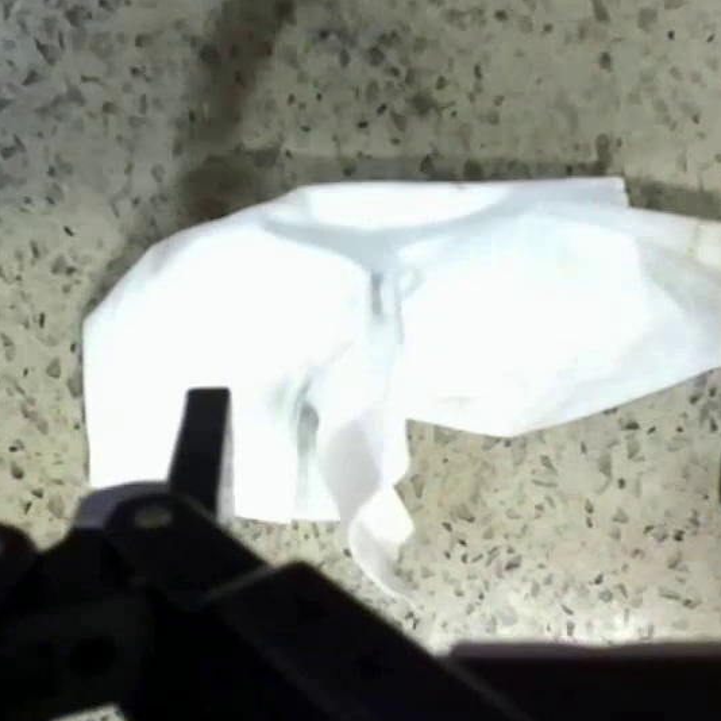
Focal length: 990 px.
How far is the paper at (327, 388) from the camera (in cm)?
23.5
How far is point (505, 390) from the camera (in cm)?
23.1
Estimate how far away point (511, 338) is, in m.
0.227
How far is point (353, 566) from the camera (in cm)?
24.3
